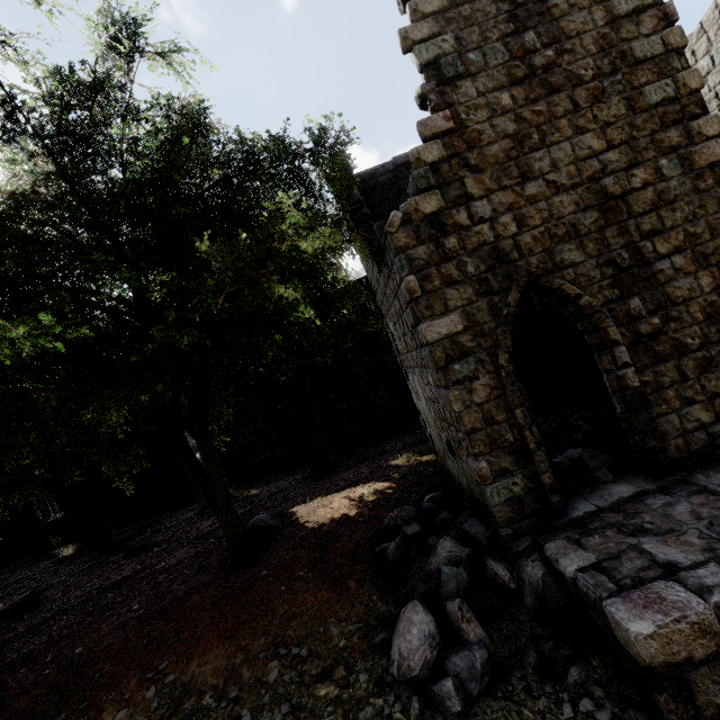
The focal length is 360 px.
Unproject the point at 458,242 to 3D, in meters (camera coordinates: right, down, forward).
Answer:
(1.70, -2.03, 6.21)

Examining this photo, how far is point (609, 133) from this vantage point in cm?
624

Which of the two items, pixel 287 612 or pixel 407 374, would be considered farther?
pixel 407 374

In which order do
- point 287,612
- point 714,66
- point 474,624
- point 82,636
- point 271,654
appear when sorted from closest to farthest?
point 474,624 → point 271,654 → point 287,612 → point 82,636 → point 714,66

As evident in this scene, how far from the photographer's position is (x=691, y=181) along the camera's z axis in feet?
20.3

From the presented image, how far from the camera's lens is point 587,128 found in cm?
625

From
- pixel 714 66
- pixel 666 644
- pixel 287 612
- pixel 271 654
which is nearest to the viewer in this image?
pixel 666 644

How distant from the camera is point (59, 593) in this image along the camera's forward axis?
11.0 m

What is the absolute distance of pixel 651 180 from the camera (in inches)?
244

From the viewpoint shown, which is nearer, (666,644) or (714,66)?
(666,644)

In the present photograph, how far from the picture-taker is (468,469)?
22.0 ft

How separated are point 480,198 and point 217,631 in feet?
30.1

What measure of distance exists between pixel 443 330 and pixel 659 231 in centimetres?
409

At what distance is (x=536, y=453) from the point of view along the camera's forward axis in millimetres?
6043

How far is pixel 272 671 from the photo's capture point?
5.66m

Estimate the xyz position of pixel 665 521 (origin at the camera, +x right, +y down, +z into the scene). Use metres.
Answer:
(4.39, 2.32, 5.18)

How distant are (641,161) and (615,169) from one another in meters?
0.47

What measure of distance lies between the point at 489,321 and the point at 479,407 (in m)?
1.49

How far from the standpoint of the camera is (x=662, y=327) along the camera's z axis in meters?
6.12

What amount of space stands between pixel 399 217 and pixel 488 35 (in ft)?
11.9

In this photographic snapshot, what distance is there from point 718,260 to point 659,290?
1.13 metres

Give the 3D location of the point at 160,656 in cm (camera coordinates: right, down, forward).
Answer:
(-359, 534, 648)
